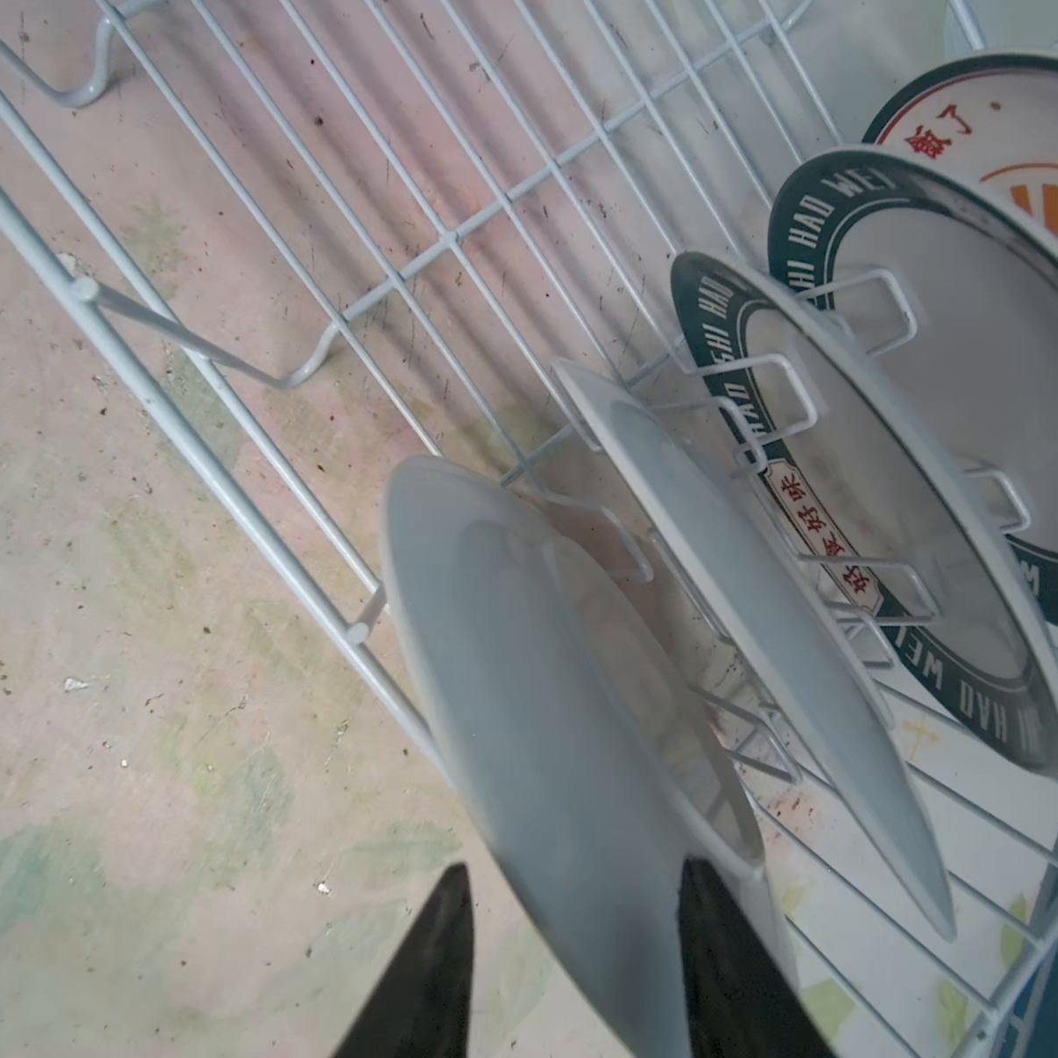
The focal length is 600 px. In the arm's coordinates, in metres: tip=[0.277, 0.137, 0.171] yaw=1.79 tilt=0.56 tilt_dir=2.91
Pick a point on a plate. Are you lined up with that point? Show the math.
Plate: pixel (970, 258)
Going straight down, the gripper lands at: (563, 895)
Gap right in the image ≈ 0.126 m
Gap up in the image ≈ 0.130 m
Image right, in the arm's axes = (cos(yaw), sin(yaw)) = (cos(1.79), sin(1.79)) = (-0.217, 0.976)
Image up, in the arm's axes = (-sin(yaw), cos(yaw)) = (-0.976, -0.217)
Move = gap right × image right + gap up × image up = 0.126 × (-0.217, 0.976) + 0.130 × (-0.976, -0.217) = (-0.154, 0.095) m
Target = tip + move = (0.277, 0.137) + (-0.154, 0.095) = (0.123, 0.232) m
Distance to move = √((-0.154)² + 0.095²) = 0.181 m
Lined up (within 0.02 m)? 0.181 ≥ 0.02, so no
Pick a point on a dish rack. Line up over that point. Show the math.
Dish rack: pixel (699, 104)
Going straight down, the gripper lands at: (563, 895)
Gap right in the image ≈ 0.107 m
Gap up in the image ≈ 0.251 m
Image right, in the arm's axes = (cos(yaw), sin(yaw)) = (cos(1.79), sin(1.79)) = (-0.217, 0.976)
Image up, in the arm's axes = (-sin(yaw), cos(yaw)) = (-0.976, -0.217)
Move = gap right × image right + gap up × image up = 0.107 × (-0.217, 0.976) + 0.251 × (-0.976, -0.217) = (-0.268, 0.050) m
Target = tip + move = (0.277, 0.137) + (-0.268, 0.050) = (0.009, 0.187) m
Distance to move = √((-0.268)² + 0.050²) = 0.273 m
Lined up before moving (within 0.02 m)? 0.273 ≥ 0.02, so no
